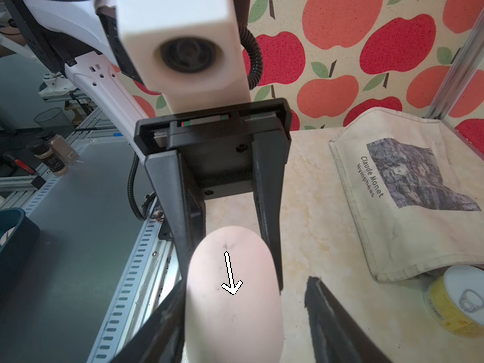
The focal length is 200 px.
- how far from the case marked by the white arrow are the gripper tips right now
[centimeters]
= 1.6
